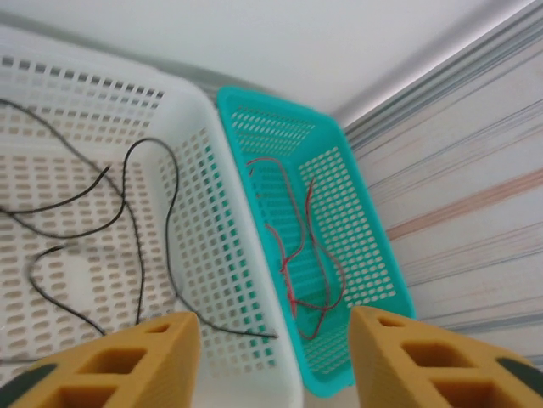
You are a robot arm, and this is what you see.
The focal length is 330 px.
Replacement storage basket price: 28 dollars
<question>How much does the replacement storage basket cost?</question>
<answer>28 dollars</answer>
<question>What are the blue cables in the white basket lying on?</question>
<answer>The cables in the white basket are black, not blue, and they lie on the basket's perforated bottom.</answer>
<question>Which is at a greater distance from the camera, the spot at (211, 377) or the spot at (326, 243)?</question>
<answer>spot at (326, 243)</answer>
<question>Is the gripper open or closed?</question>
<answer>The gripper is open, with a wide gap between its two fingers.</answer>
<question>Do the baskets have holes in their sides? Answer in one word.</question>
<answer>Yes</answer>
